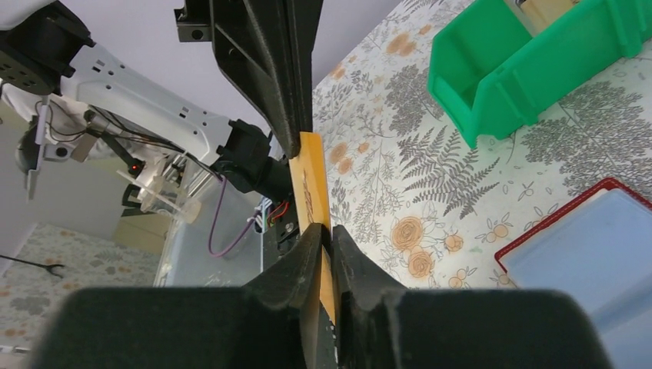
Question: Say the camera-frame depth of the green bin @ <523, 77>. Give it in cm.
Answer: 27.6 cm from the camera.

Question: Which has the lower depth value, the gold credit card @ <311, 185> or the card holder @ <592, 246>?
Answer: It looks like the gold credit card is nearer.

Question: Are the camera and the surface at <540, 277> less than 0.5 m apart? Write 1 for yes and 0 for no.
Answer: 1

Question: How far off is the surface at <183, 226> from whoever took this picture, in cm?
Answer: About 92.9 cm from the camera.

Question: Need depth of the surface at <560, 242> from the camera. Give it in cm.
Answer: Estimated at 24.3 cm.

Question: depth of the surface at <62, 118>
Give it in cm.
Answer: Looks like 79.2 cm.

